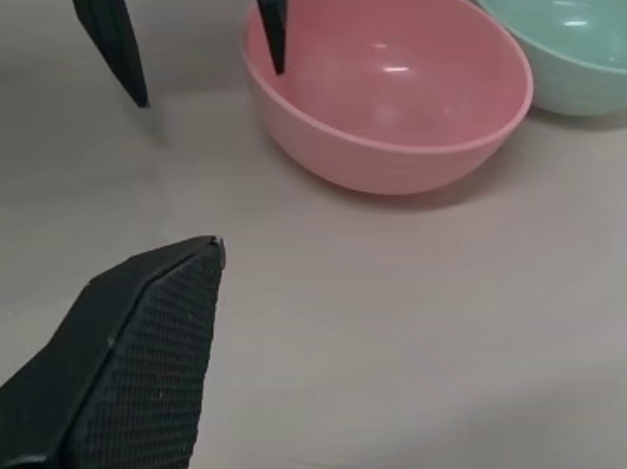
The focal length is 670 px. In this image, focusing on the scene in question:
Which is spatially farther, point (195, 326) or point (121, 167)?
point (121, 167)

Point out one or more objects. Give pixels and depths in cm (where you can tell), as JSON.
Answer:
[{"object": "table", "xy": [407, 352]}, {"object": "green bowl", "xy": [582, 26], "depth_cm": 39.1}]

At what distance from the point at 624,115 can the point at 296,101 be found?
7.57 inches

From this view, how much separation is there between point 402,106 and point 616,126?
0.415 feet

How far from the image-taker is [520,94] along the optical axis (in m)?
0.298

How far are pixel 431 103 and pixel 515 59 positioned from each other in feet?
0.161

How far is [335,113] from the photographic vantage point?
0.322m

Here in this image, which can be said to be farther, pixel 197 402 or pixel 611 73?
pixel 611 73

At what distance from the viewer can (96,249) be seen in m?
0.269

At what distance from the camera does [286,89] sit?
31.6 centimetres

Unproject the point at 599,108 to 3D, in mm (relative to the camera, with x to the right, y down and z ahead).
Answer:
(151, -66, 334)

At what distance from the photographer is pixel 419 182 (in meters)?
0.281

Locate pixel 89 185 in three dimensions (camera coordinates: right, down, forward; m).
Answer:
(-0.093, -0.021, 0.287)

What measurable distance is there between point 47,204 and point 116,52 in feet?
0.221

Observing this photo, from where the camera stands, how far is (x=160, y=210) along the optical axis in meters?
0.283

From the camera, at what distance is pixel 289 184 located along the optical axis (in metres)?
0.298

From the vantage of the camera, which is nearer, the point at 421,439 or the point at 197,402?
the point at 197,402

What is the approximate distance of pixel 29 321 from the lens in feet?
0.813
